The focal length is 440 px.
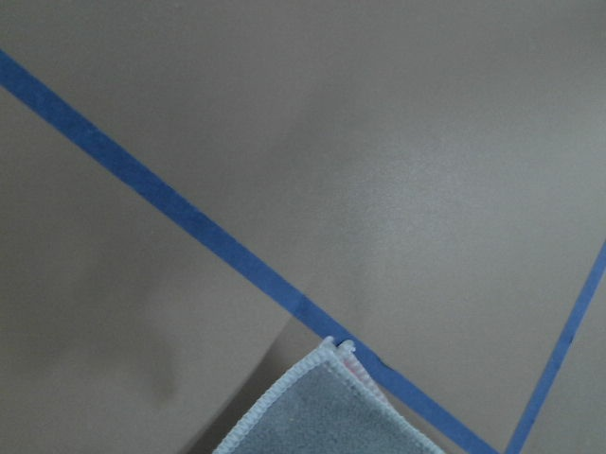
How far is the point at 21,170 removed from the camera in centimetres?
16.0

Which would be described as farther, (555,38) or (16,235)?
(555,38)

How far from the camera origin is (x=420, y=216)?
22.2 cm

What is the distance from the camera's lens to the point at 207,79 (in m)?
0.186

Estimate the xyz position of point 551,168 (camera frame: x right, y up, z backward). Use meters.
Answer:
(0.145, 0.035, -0.256)

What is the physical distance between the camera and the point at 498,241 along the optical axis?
0.786 ft

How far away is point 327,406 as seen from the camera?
0.193m

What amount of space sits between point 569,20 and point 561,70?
1.34 inches

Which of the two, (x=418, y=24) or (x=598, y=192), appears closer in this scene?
(x=418, y=24)

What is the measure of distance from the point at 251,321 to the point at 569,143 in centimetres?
21.6

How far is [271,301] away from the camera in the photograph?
192 mm

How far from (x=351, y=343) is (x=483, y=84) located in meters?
0.157

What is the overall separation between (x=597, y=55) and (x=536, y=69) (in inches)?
2.23

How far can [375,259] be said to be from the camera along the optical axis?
211 mm

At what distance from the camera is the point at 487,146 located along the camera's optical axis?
0.239 metres

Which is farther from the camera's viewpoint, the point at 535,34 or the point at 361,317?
the point at 535,34

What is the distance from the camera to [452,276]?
8.94 inches

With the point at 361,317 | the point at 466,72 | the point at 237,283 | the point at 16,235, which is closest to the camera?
the point at 16,235

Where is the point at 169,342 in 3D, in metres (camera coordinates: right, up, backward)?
(-0.053, -0.046, -0.176)

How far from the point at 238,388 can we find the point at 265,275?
48 mm

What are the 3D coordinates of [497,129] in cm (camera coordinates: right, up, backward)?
(10.7, 5.5, -24.3)

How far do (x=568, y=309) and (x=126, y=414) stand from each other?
0.241 metres

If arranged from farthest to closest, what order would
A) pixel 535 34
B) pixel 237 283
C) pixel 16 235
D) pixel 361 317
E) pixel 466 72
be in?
pixel 535 34 > pixel 466 72 > pixel 361 317 > pixel 237 283 > pixel 16 235
